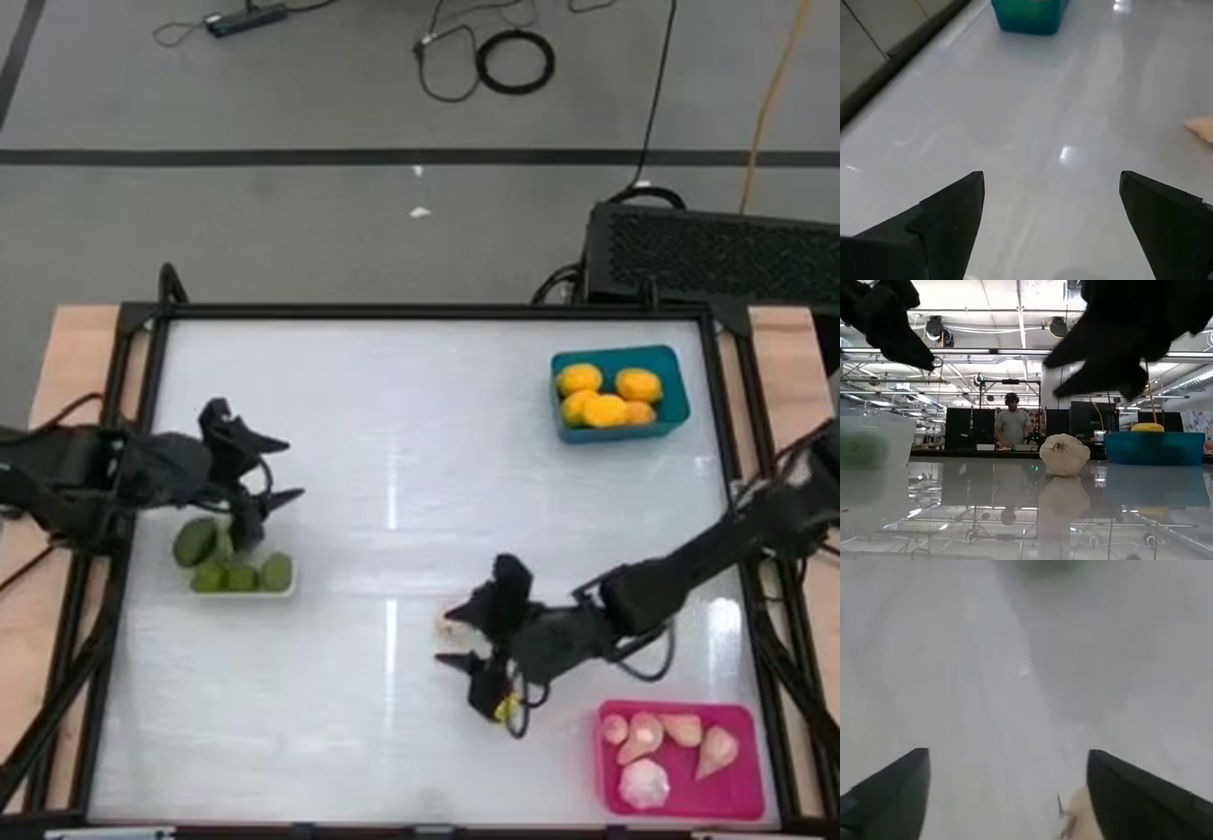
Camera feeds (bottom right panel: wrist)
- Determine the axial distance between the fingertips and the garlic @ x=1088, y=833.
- Roughly 0.010 m.
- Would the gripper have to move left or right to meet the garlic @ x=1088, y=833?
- Right, I think.
